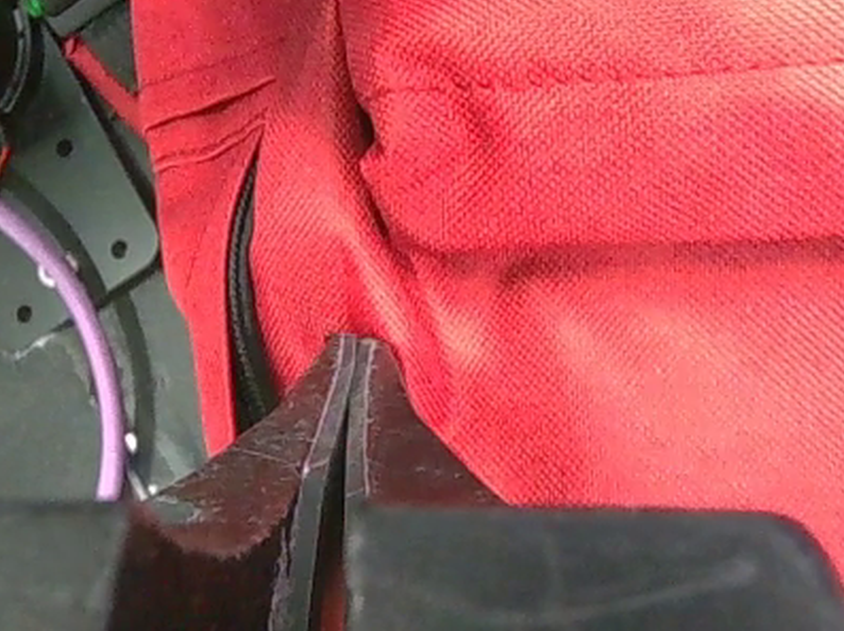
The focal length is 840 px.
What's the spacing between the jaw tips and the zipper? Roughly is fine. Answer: 0.02 m.
